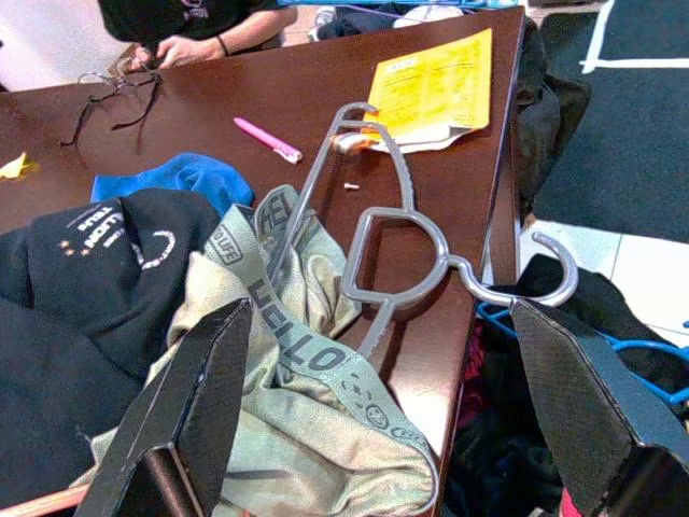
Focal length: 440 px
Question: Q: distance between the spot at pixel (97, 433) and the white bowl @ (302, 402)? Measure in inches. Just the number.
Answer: can't see any white bowl

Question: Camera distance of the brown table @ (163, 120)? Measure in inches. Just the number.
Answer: 24.1

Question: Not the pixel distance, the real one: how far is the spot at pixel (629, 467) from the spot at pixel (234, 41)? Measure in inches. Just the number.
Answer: 39.9

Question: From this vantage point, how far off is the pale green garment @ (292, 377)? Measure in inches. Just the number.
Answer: 9.6

